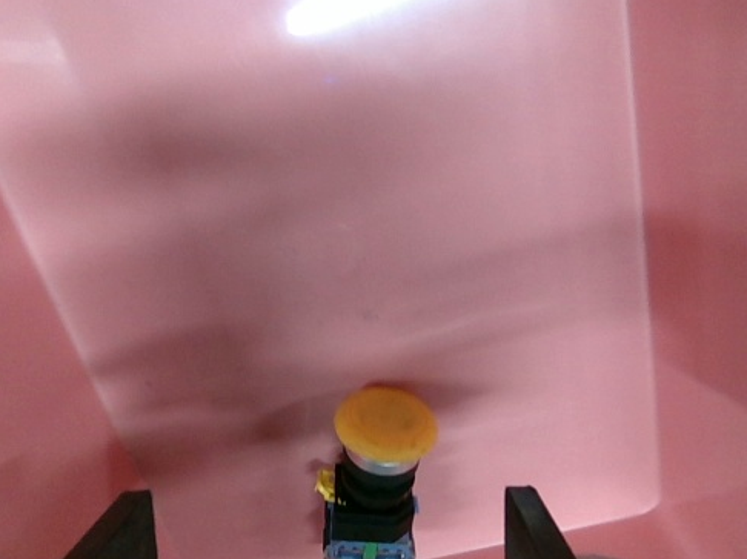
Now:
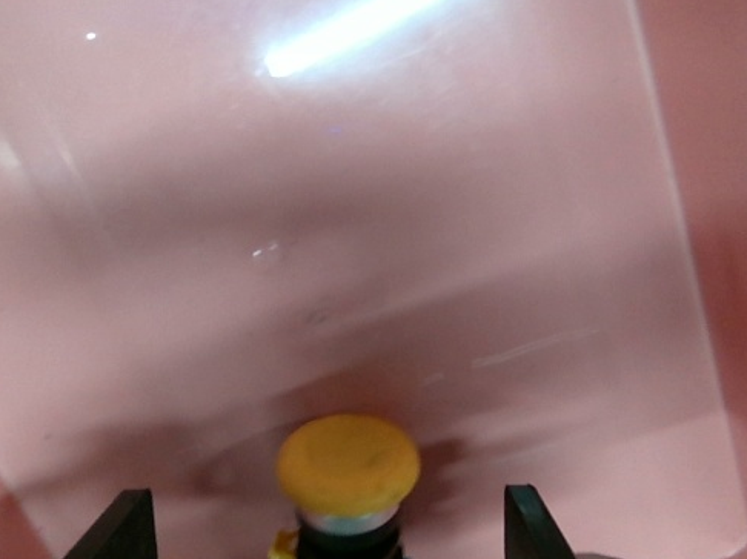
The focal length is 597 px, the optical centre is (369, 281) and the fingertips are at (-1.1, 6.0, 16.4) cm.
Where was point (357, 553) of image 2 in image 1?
[386, 489]
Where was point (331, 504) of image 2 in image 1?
[371, 452]
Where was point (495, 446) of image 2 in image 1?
[486, 413]
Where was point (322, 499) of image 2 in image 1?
[365, 447]
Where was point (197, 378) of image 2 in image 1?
[275, 350]
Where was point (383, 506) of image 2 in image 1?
[410, 455]
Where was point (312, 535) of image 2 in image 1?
[354, 470]
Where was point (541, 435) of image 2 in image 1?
[518, 404]
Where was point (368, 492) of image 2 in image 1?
[404, 446]
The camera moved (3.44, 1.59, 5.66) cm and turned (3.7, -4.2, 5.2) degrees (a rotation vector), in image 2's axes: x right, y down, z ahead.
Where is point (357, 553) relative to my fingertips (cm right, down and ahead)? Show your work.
In image 1: (386, 489)
Lens distortion: small
With the camera's turn undone = (386, 489) rotated by (-3.7, 4.2, -5.2) degrees = (452, 530)
Parallax in x = 452 - 357 = 95 px
Pixels from centre = 452 - 369 = 83 px
Depth = (focal length * move right - pixels from centre * move ahead) / parallax = (597 * 3.44 - 83 * 5.66) / 95 = (2053.68 - 469.78) / 95 = 1583.9 / 95 = 16.7 cm
Right of the camera = (x - centre x) * depth / focal length = (357 - 369) * 16.7 / 597 = -0.3 cm
Down from the camera = (y - centre y) * depth / focal length = (553 - 281) * 16.7 / 597 = 7.6 cm
From the fingertips = (right, down, depth) - fingertips = (-0.3, 7.6, 16.7) - (-1.1, 6.0, 16.4) = (0.8, 1.6, 0.3) cm
If I closed now, would that point be between the fingertips? maybe
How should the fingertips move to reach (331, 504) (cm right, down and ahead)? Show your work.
In image 1: (371, 452)
Lens distortion: small
With the camera's turn undone = (371, 452) rotated by (-3.7, 4.2, -5.2) degrees = (433, 492)
Parallax in x = 433 - 331 = 102 px
Pixels from centre = 433 - 369 = 64 px
Depth = (focal length * move right - pixels from centre * move ahead) / parallax = (597 * 3.44 - 64 * 5.66) / 102 = (2053.68 - 362.24) / 102 = 1691.44 / 102 = 16.6 cm
Right of the camera = (x - centre x) * depth / focal length = (331 - 369) * 16.6 / 597 = -1.1 cm
Down from the camera = (y - centre y) * depth / focal length = (504 - 281) * 16.6 / 597 = 6.2 cm
From the fingertips = (right, down, depth) - fingertips = (-1.1, 6.2, 16.6) - (-1.1, 6.0, 16.4) = (0.0, 0.2, 0.2) cm
If I closed now, would that point be between the fingertips? yes
